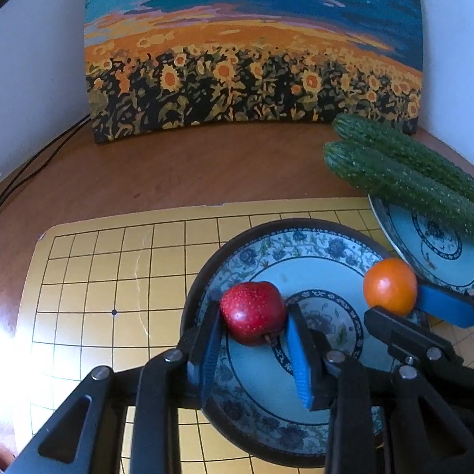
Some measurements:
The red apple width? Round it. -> Approximately 0.03 m
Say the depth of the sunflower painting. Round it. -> Approximately 0.23 m
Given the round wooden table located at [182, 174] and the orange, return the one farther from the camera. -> The round wooden table
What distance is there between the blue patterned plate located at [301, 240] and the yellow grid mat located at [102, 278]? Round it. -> Approximately 0.14 m
